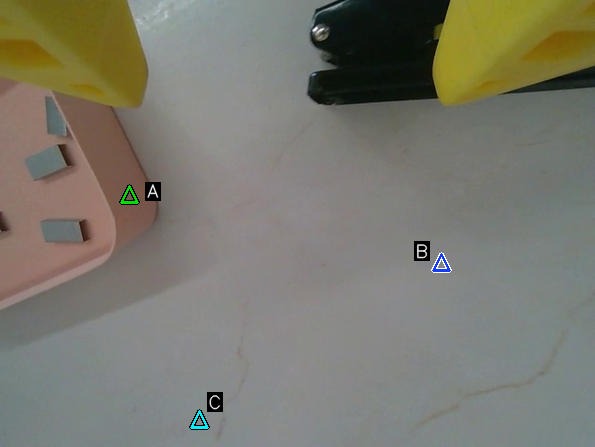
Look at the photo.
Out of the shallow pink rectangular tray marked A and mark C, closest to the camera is the shallow pink rectangular tray marked A.
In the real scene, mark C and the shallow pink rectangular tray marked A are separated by 151 mm, point to point.
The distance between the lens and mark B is 176 mm.
